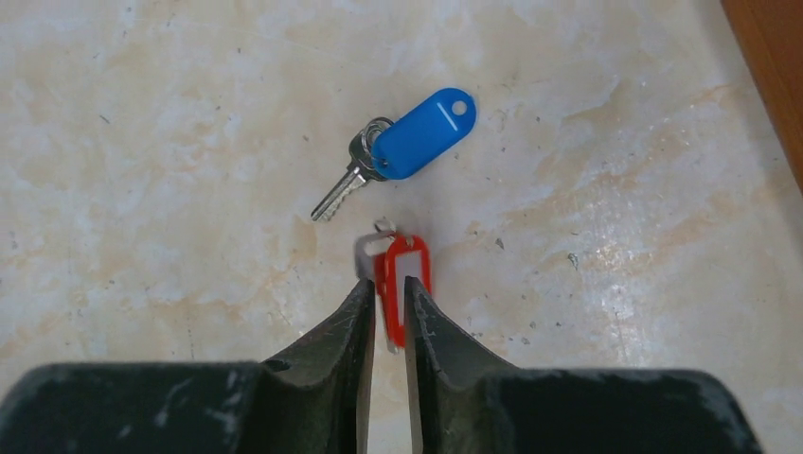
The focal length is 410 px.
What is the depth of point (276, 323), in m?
0.196
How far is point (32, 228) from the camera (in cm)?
22.4
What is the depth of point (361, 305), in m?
0.112
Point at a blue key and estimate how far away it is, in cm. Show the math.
Location: (438, 122)
Edges: (376, 169), (471, 98)
Size in pixels = sqrt((471 - 376)**2 + (169 - 98)**2) = 119 px
Real size ~ 4.9 cm
Depth = focal length * real size / size in pixels = 410 * 4.9 / 119 = 16.9 cm
